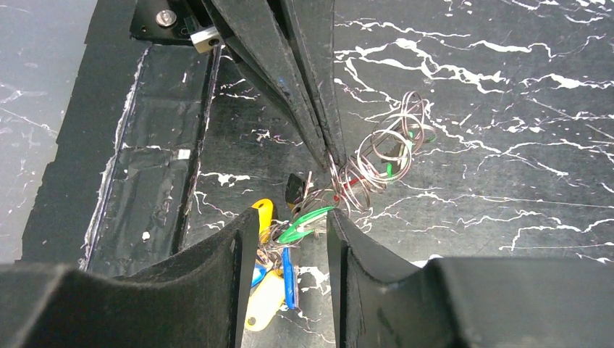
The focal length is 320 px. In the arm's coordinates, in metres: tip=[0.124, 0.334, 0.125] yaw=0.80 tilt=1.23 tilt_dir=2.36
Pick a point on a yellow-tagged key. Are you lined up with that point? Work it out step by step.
Yellow-tagged key: at (267, 297)
Spot straight below the gripper: (292, 247)
Gap right in the picture ~ -0.018 m
Gap up in the picture ~ -0.037 m
Picture right, in the arm's axes = (cos(yaw), sin(yaw)) = (cos(0.80), sin(0.80)) = (0.697, 0.717)
Picture up, in the arm's axes = (-sin(yaw), cos(yaw)) = (-0.717, 0.697)
Move = gap right * picture right + gap up * picture up = -0.018 * (0.697, 0.717) + (-0.037) * (-0.717, 0.697) = (0.014, -0.039) m
Goal = tip + move = (0.124, 0.334) + (0.014, -0.039) = (0.138, 0.295) m
Distance to move = sqrt(0.014**2 + (-0.039)**2) = 0.041 m
Lined up (within 0.02 m)? 0.041 >= 0.02, so no
